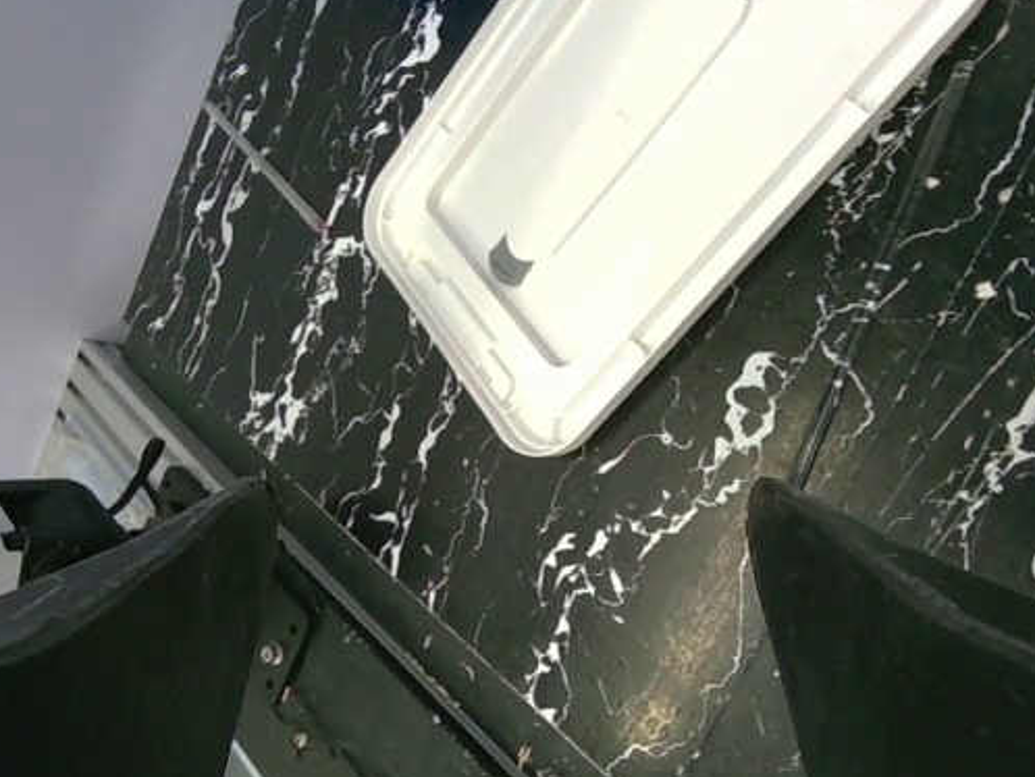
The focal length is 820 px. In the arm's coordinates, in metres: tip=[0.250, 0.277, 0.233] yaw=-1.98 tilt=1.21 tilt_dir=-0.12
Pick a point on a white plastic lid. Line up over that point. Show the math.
White plastic lid: at (693, 48)
Where the gripper would land: (863, 551)
Gap right in the picture ≈ -0.047 m
Gap up in the picture ≈ 0.236 m
Picture right, in the arm's axes = (cos(yaw), sin(yaw)) = (cos(-1.98), sin(-1.98)) = (-0.398, -0.917)
Picture up, in the arm's axes = (-sin(yaw), cos(yaw)) = (0.917, -0.398)
Move = gap right * picture right + gap up * picture up = -0.047 * (-0.398, -0.917) + 0.236 * (0.917, -0.398) = (0.235, -0.051) m
Goal = tip + move = (0.250, 0.277) + (0.235, -0.051) = (0.485, 0.226) m
Length of the move = sqrt(0.235^2 + (-0.051)^2) = 0.240 m
Already lined up (within 0.02 m)? 0.240 >= 0.02, so no
